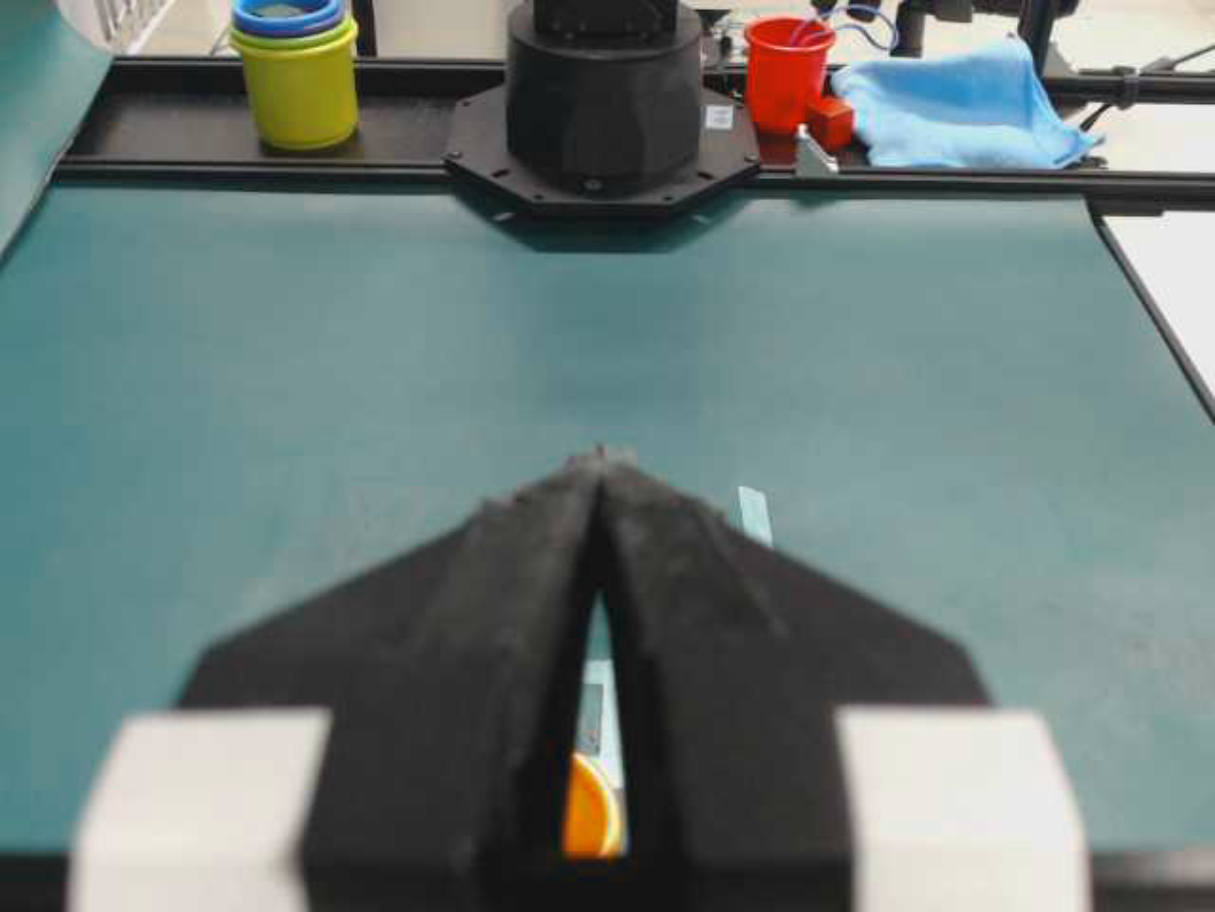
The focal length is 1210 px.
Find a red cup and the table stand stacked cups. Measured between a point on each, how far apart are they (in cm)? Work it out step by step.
Red cup: at (786, 71), depth ~ 73.8 cm
Table stand stacked cups: at (297, 67), depth ~ 72.0 cm
Difference across the image ~ 29.5 cm
Depth difference = 73.8 - 72.0 = 1.8 cm
Distance = sqrt(difference across the image**2 + depth difference**2) = sqrt(29.5**2 + 1.8**2) = 29.6 cm
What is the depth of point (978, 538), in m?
0.494
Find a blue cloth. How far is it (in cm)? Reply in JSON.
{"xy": [944, 105], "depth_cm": 78.5}
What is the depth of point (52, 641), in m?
0.446
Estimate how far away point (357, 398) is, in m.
0.566
